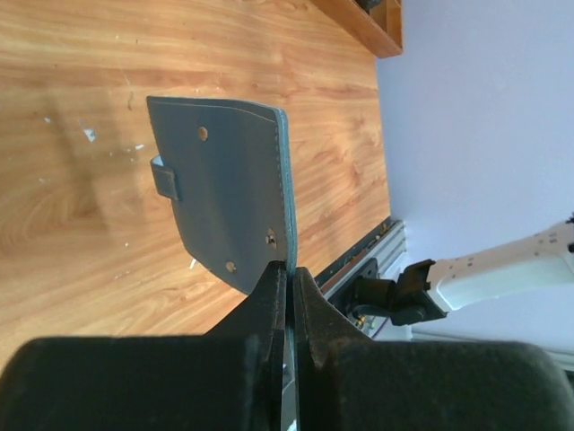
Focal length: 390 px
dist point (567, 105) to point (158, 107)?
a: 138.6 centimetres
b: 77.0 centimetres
b
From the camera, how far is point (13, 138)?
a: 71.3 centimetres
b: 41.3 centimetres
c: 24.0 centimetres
c
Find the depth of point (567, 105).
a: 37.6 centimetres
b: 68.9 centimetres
b
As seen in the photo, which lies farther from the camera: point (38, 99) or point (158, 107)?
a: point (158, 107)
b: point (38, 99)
b
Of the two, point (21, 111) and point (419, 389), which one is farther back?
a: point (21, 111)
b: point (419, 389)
a
